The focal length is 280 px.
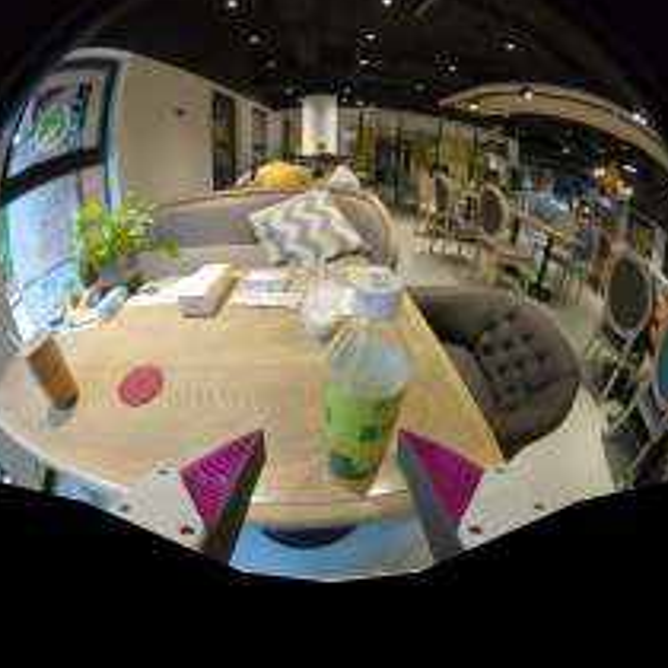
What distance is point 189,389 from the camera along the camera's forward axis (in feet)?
1.198

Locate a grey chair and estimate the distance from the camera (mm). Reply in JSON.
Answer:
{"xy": [516, 351], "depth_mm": 679}

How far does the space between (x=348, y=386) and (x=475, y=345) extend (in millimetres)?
830

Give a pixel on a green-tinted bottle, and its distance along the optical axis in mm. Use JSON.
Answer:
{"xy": [367, 389], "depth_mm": 177}

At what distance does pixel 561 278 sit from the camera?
2.528 m

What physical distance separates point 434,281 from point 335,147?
3.563m

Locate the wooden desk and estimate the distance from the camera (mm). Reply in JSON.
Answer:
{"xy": [214, 373], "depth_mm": 397}

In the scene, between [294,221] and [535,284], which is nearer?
[294,221]

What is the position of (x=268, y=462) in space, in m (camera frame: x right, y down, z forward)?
(-0.073, 0.146, 0.285)

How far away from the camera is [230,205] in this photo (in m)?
1.437

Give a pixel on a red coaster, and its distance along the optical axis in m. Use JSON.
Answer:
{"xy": [141, 386], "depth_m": 0.357}

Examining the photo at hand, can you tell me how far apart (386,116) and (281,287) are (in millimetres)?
6327

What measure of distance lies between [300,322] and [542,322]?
25.87 inches

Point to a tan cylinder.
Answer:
(52, 367)

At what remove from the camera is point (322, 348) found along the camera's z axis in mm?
457

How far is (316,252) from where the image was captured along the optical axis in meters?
1.280

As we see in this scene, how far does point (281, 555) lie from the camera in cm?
68.5

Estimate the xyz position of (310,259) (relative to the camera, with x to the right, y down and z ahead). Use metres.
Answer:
(-0.113, -0.353, 1.280)

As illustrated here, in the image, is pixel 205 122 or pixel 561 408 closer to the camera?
pixel 561 408

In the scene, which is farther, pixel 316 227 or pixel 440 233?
pixel 440 233

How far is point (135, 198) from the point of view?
156.8cm

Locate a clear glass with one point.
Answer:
(322, 306)

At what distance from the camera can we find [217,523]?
69 mm
